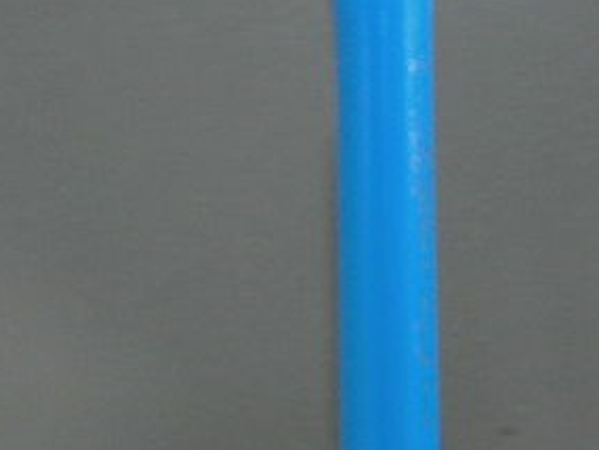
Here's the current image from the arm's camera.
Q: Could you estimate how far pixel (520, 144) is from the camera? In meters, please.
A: 0.227 meters.
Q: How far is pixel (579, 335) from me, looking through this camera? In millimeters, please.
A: 227 millimeters.
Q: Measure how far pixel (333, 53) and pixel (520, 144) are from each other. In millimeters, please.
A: 49 millimeters.
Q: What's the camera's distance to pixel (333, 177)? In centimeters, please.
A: 23.1 centimeters.
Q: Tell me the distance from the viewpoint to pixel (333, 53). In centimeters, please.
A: 23.1 centimeters.
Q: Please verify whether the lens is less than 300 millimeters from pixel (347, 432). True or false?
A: True.
